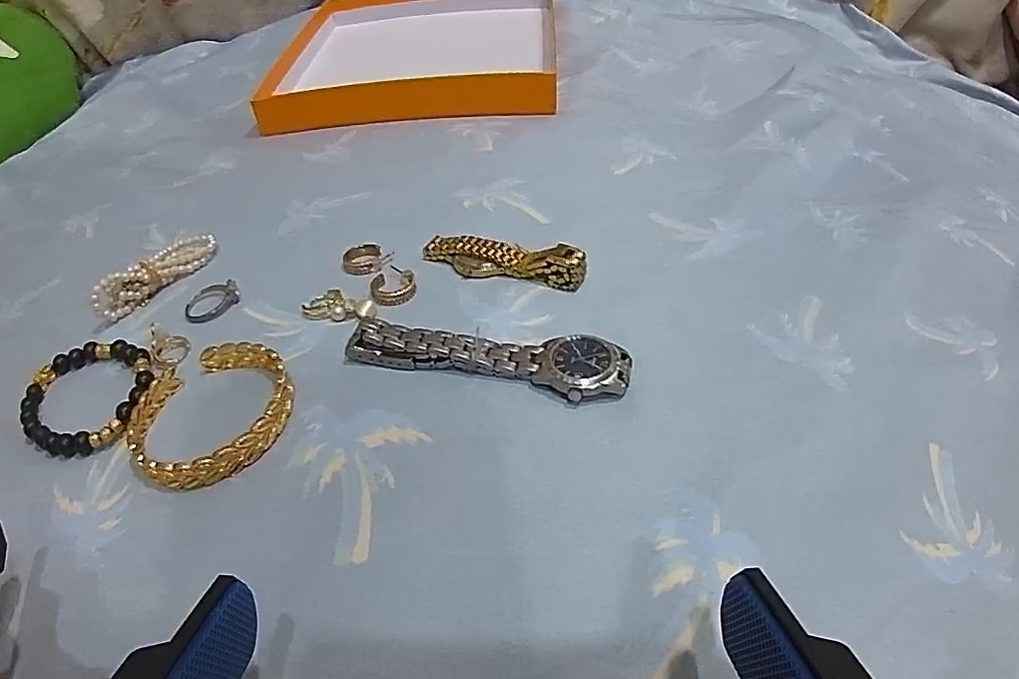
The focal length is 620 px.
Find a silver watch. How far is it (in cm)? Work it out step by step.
Position in the image: (578, 368)
Opposite edges: (345, 350), (630, 373)
Size in pixels = sqrt((630 - 345)^2 + (373 - 350)^2) = 286 px
Real size: about 9.2 cm
Distance from the camera = focal length * real size / size in pixels = 620 * 9.2 / 286 = 19.9 cm
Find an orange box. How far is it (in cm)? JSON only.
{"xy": [439, 48], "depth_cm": 44.1}
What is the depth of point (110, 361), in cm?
21.6
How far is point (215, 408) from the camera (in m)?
0.193
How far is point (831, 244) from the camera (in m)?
0.244
